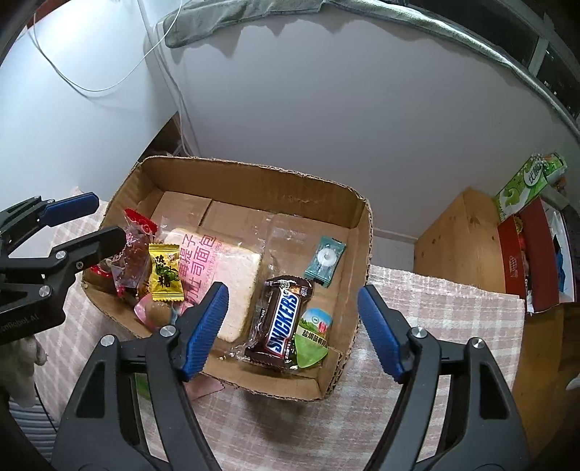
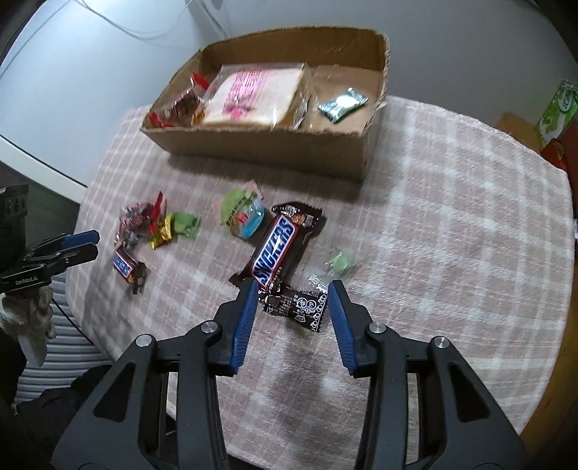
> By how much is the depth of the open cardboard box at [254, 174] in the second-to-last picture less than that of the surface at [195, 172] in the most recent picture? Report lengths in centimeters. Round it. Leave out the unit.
3
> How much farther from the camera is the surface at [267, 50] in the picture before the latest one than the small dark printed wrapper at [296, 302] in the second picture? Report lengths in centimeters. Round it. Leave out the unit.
23
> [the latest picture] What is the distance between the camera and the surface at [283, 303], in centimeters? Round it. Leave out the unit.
16
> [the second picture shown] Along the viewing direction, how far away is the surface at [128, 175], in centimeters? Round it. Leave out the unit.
28
